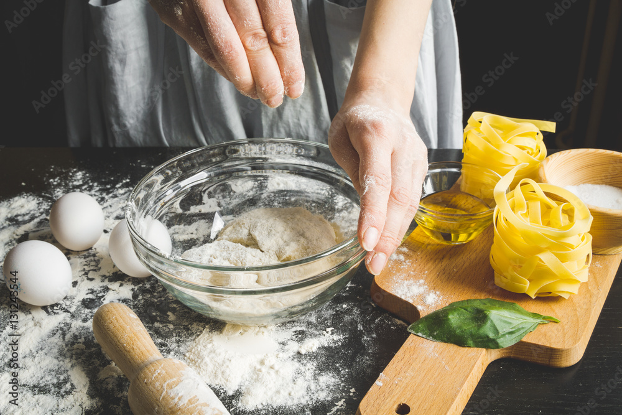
Along the camera's viewing axis, the small glass bowl of olive oil seen at (456, 201) is 61 cm out.
The clear glass bowl seen at (232, 198) lies at roughly 62 cm from the camera.
As for pixel (443, 79) and the white egg seen at (127, 250), the farther away is pixel (443, 79).
